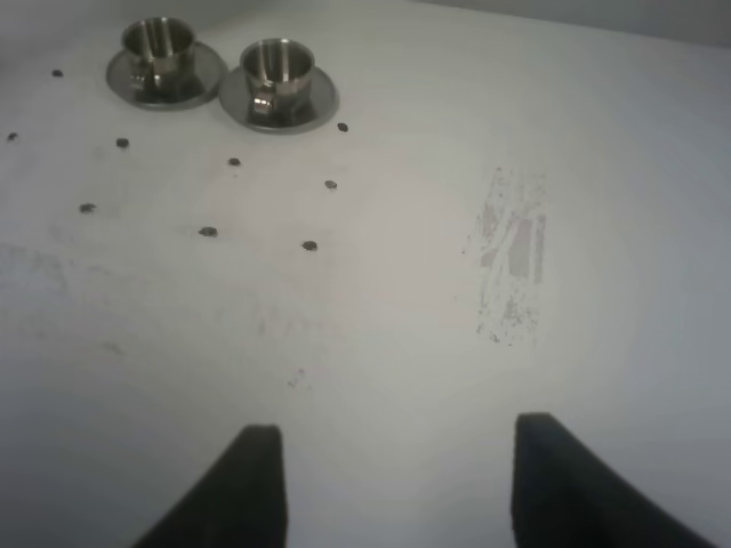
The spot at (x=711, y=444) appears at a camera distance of 41.4 cm.
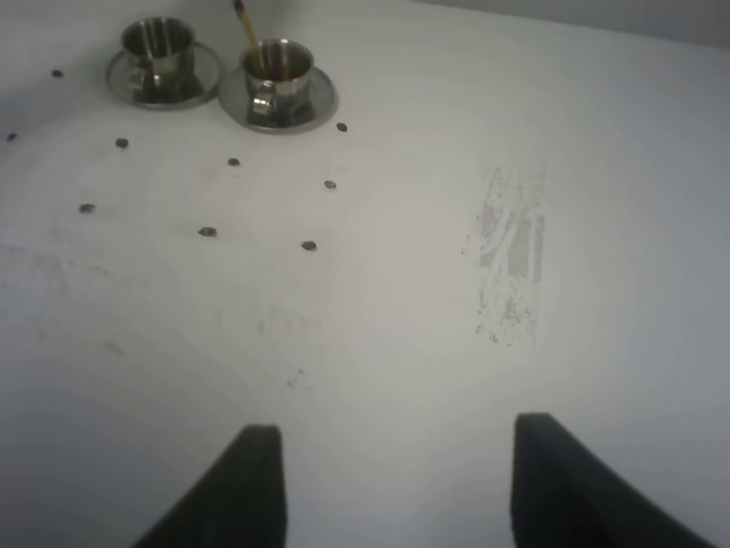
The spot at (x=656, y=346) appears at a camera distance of 45.9 cm.
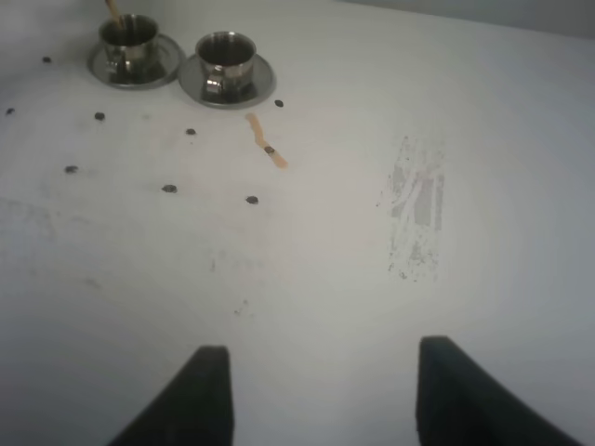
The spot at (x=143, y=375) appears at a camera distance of 38.1 cm.
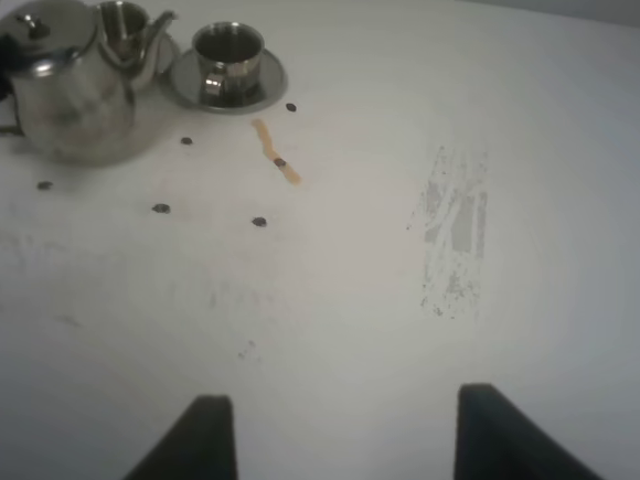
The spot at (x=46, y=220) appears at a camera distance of 47.8 cm.
